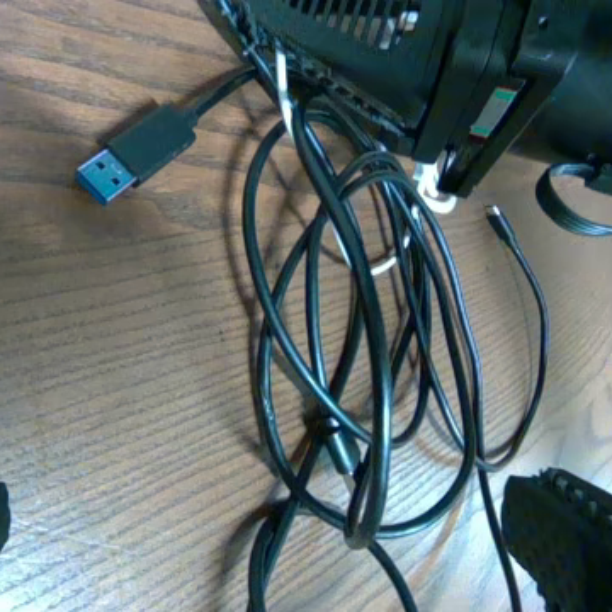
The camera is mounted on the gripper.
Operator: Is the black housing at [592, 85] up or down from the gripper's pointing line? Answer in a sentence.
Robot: To aim directly at the black housing at [592, 85], the end effector must shift, in its own frame, up.
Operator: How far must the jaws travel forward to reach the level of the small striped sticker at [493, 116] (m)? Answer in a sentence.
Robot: Moving straight along its axis, the tool tip reaches the level of the small striped sticker at [493, 116] after 0.09 m.
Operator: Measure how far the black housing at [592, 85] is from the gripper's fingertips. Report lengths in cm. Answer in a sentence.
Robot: The gap from the gripper tips to the black housing at [592, 85] is around 14 cm.
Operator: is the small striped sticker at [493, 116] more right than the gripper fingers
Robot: Yes
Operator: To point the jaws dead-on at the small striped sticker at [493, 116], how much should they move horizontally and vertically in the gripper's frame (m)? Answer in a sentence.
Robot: To line the gripper up with the small striped sticker at [493, 116] in its own frame, it should move 0.07 m right and 0.05 m up.
